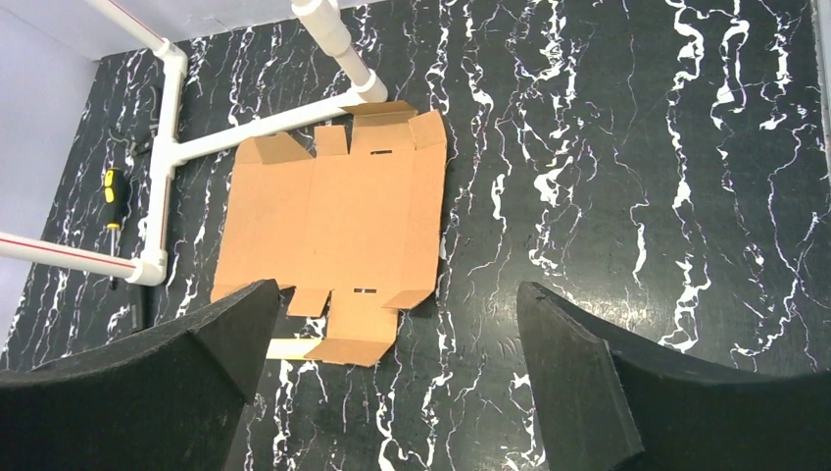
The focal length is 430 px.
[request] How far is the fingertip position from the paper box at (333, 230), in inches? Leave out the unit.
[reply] 15.6
